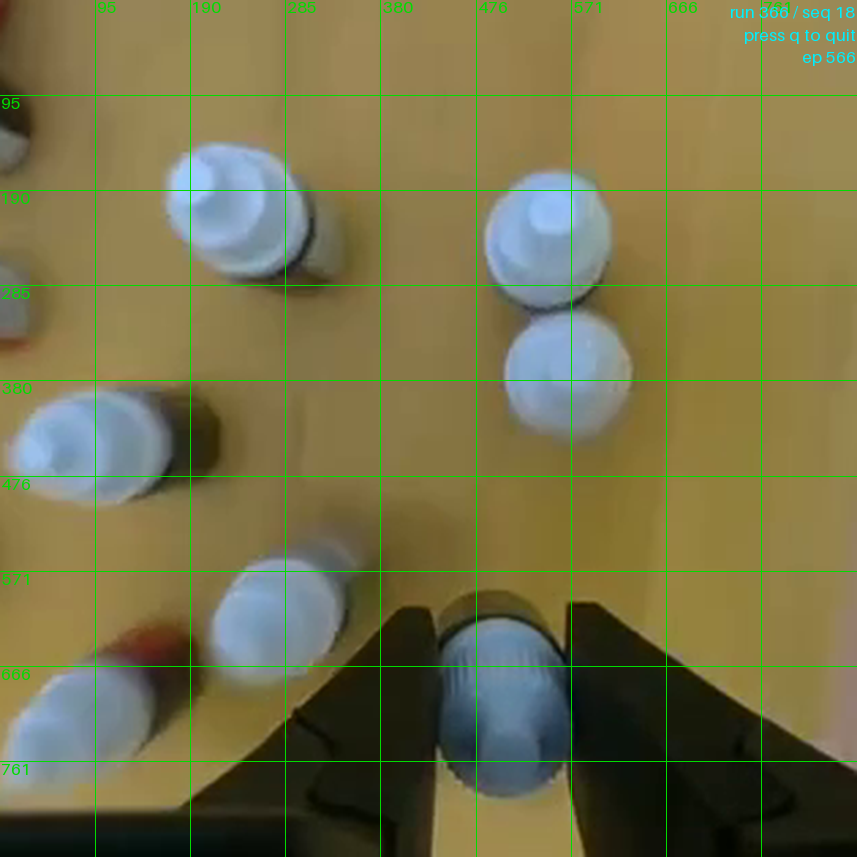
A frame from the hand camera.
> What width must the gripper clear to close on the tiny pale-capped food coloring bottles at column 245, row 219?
1.8 cm
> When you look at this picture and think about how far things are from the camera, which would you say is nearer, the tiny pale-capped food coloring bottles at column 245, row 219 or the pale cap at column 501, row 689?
the pale cap
